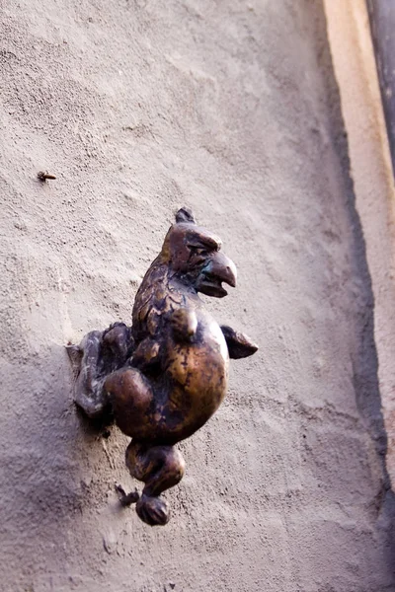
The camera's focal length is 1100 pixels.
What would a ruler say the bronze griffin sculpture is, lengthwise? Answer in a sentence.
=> I'd guess 6.1 inches.
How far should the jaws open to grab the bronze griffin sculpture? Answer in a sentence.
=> It's about 3.2 inches across.
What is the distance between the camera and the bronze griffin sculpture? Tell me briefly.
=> Close to 22.1 inches.
